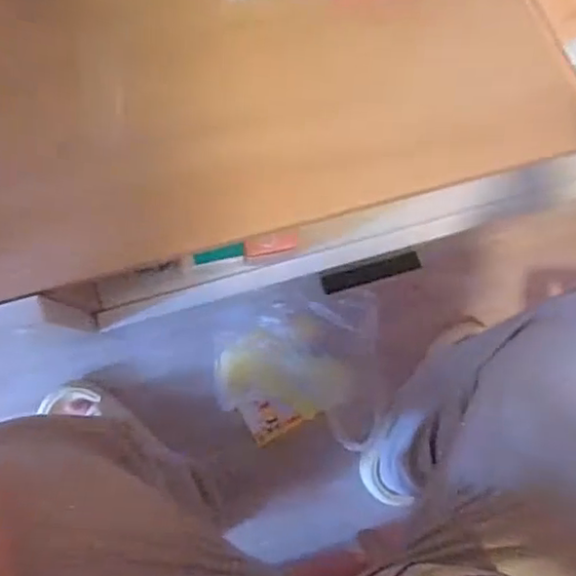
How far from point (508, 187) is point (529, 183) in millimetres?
27

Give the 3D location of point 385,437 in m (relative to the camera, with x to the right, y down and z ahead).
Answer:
(0.129, 0.197, 0.816)

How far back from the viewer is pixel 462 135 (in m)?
0.495

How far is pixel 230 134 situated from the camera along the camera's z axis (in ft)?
1.583

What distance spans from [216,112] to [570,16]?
274 millimetres

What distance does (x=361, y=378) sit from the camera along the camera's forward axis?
833 mm

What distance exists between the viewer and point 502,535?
47.5 centimetres

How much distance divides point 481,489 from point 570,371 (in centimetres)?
11.7

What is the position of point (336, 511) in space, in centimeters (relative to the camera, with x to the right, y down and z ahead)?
(6.9, 31.1, 86.4)

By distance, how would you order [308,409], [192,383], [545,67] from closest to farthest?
[545,67], [308,409], [192,383]

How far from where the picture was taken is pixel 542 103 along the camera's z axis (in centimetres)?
47.3

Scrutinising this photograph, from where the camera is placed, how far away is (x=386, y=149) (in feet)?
1.660

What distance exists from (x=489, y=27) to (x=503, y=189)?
0.182m

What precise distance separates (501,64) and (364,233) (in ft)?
0.713

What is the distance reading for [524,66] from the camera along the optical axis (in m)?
0.471

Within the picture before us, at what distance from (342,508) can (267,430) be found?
0.155m

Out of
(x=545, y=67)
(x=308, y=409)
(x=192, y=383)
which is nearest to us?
(x=545, y=67)

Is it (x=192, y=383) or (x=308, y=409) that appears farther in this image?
(x=192, y=383)

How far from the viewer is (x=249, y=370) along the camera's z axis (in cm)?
81.5

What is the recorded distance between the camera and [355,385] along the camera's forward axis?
0.832m

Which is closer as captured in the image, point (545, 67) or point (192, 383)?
point (545, 67)

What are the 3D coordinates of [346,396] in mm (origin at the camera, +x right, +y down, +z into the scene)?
(80, 145, 831)
